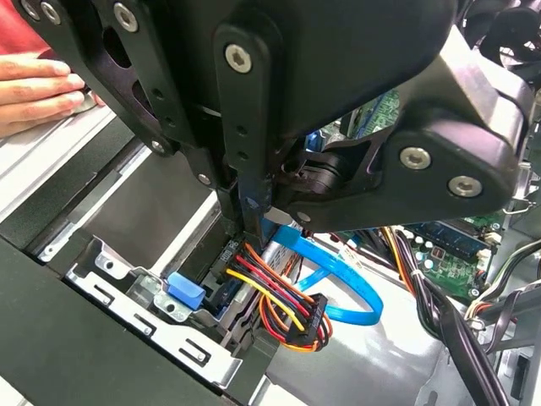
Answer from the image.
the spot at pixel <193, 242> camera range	164 mm
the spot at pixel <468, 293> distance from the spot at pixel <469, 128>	270 mm
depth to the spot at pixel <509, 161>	67 mm
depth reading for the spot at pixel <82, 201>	156 mm
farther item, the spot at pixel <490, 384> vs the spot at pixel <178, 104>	the spot at pixel <490, 384>
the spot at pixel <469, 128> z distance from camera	68 mm
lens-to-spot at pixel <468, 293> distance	286 mm
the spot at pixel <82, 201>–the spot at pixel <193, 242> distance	55 mm
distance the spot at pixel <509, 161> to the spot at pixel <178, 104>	77 mm
